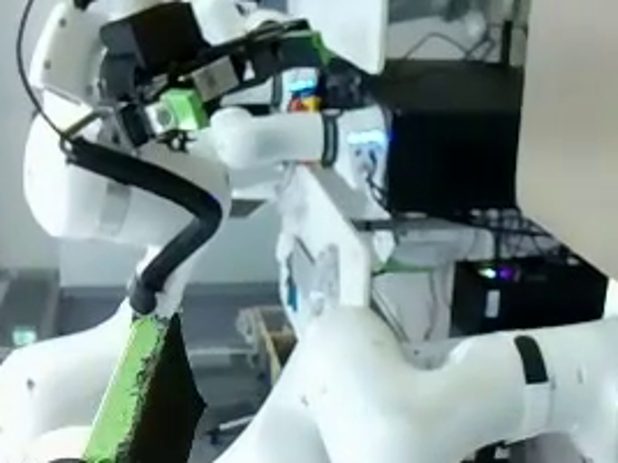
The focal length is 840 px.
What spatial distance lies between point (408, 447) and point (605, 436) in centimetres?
23.9

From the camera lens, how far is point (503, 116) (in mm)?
2024

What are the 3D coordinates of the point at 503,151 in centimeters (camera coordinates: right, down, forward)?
(48.3, -19.5, 205.3)

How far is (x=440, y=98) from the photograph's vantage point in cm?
212.2

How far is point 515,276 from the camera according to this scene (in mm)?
2222

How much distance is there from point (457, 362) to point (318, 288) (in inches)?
55.21

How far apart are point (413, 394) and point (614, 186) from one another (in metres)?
0.255

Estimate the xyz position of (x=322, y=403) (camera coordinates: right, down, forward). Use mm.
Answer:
(11, 156, 754)

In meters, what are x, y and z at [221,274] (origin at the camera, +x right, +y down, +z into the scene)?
(-0.594, 0.294, 5.672)

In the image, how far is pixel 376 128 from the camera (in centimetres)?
197.9

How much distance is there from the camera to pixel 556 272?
2.210 m

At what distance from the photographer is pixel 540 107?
85.2 centimetres

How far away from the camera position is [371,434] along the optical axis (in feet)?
2.304

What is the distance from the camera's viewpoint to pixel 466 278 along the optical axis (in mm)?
2223

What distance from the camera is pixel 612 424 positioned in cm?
78.9
